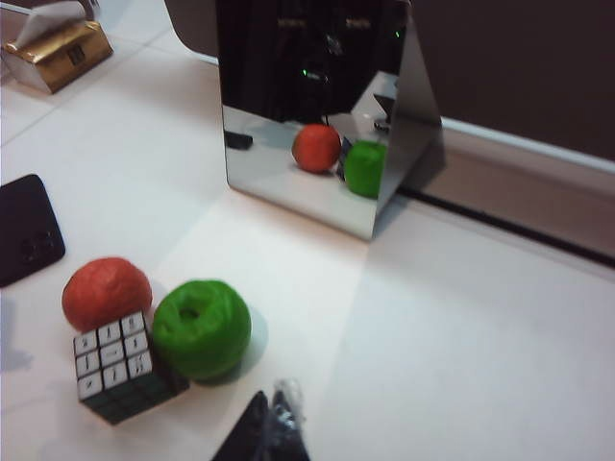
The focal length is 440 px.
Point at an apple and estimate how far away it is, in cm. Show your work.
Pixel: (202, 327)
Endpoints: (171, 292), (236, 366)
Size in the image = √((236 - 171)² + (366 - 292)²) = 98 px
Real size ≈ 8.4 cm
Distance = focal length · real size / size in the image = 440 · 8.4 / 98 = 37.7 cm
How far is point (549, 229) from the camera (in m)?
0.471
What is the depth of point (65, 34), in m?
0.700
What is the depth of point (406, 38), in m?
0.356
